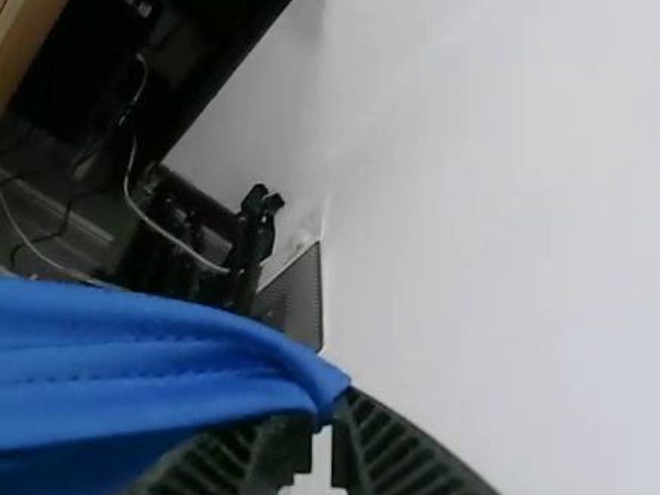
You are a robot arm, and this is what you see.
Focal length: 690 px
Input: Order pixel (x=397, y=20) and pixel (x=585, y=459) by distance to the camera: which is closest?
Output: pixel (x=585, y=459)
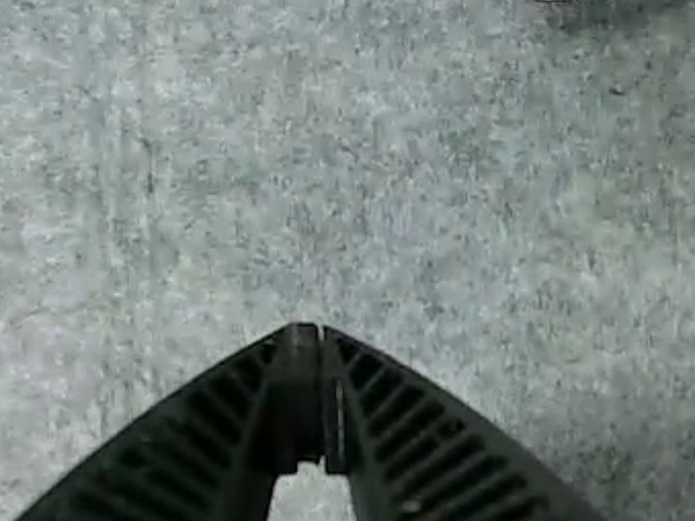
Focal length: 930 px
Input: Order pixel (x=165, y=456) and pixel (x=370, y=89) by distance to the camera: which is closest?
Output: pixel (x=165, y=456)
